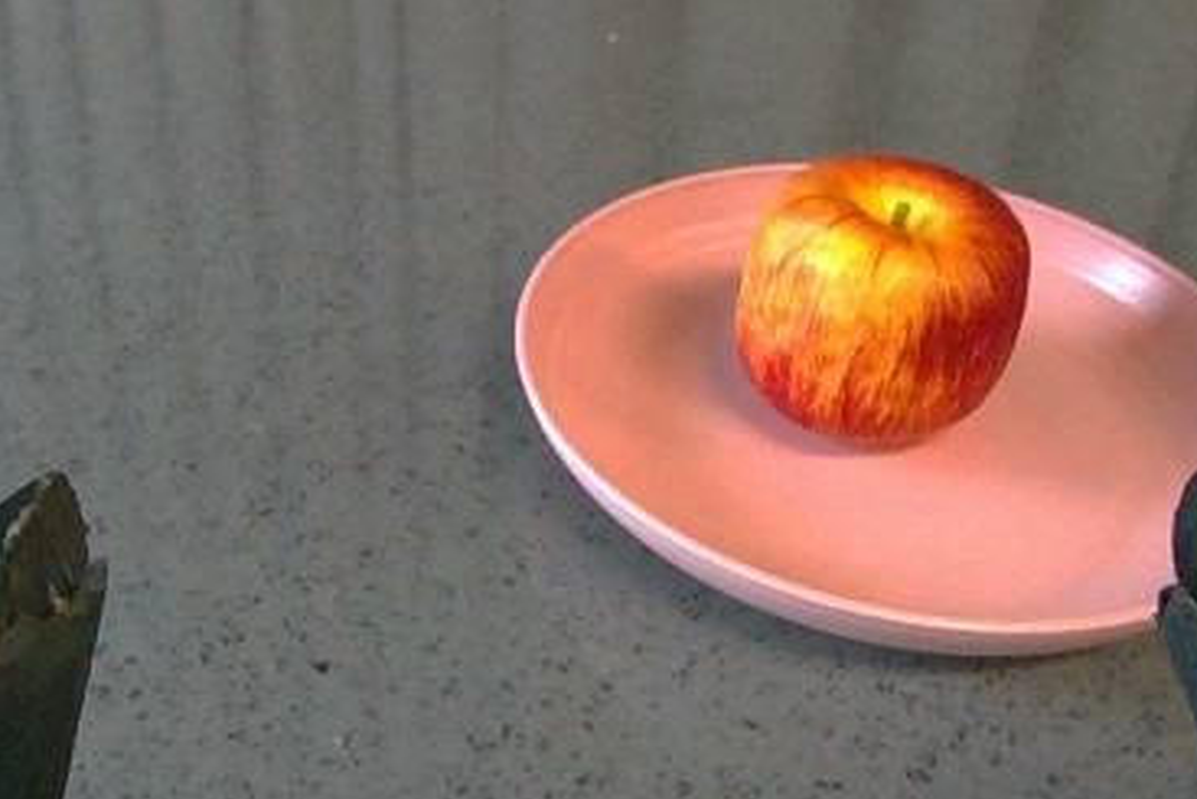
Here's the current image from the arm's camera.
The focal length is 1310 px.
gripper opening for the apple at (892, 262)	2.6 inches
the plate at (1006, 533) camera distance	12.1 inches
